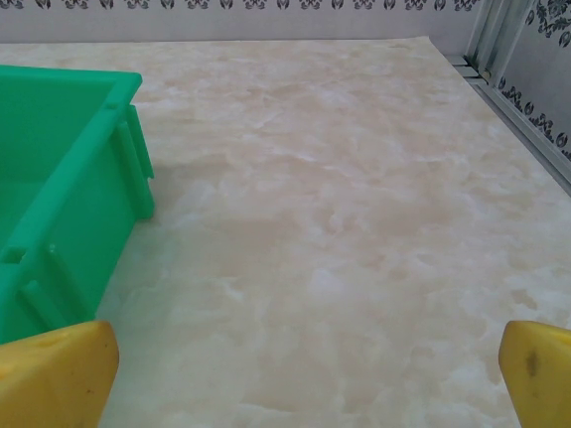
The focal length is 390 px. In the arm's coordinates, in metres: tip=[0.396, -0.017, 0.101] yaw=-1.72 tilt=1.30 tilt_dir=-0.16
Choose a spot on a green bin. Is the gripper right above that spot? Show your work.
Green bin: at (50, 190)
Spot straight below the gripper: below the image
Gap right in the image ≈ -0.096 m
Gap up in the image ≈ 0.063 m
Image right, in the arm's axes = (cos(yaw), sin(yaw)) = (cos(-1.72), sin(-1.72)) = (-0.149, -0.989)
Image up, in the arm's axes = (-sin(yaw), cos(yaw)) = (0.989, -0.149)
Move = gap right × image right + gap up × image up = -0.096 × (-0.149, -0.989) + 0.063 × (0.989, -0.149) = (0.077, 0.086) m
Goal = tip + move = (0.396, -0.017) + (0.077, 0.086) = (0.473, 0.069) m
Length of the move = √(0.077² + 0.086²) = 0.115 m
Lined up (within 0.02 m)? 0.115 ≥ 0.02, so no
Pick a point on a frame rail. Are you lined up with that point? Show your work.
Frame rail: at (546, 150)
Spot straight below the gripper: below the image
Gap right in the image ≈ 0.233 m
Gap up in the image ≈ 0.254 m
Image right, in the arm's axes = (cos(yaw), sin(yaw)) = (cos(-1.72), sin(-1.72)) = (-0.149, -0.989)
Image up, in the arm's axes = (-sin(yaw), cos(yaw)) = (0.989, -0.149)
Move = gap right × image right + gap up × image up = 0.233 × (-0.149, -0.989) + 0.254 × (0.989, -0.149) = (0.216, -0.268) m
Goal = tip + move = (0.396, -0.017) + (0.216, -0.268) = (0.612, -0.285) m
Length of the move = √(0.216² + (-0.268)²) = 0.344 m
Lined up (within 0.02 m)? 0.344 ≥ 0.02, so no
